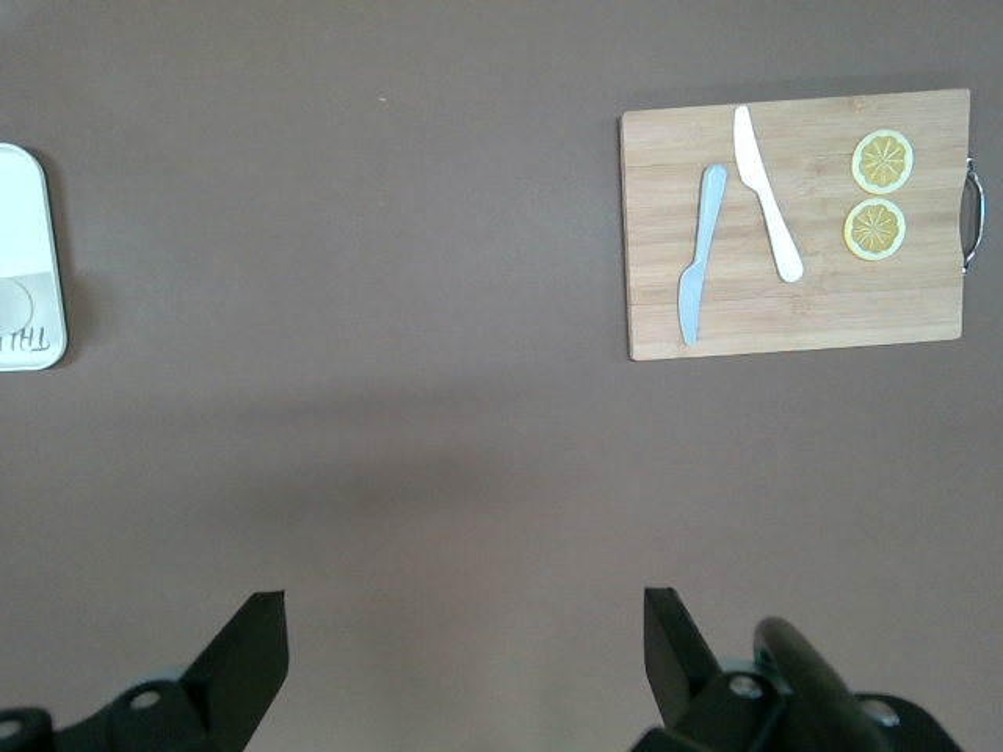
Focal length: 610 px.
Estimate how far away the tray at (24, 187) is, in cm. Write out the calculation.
True size ≈ 21.1 cm
Opposite edges: (34, 157), (34, 370)
Apparent size = 370 − 157 = 213 px
Distance = focal length × true size / apparent size = 610 × 21.1 / 213 = 60.4 cm
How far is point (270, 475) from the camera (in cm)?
63.5
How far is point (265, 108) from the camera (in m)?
0.59
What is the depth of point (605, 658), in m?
0.66
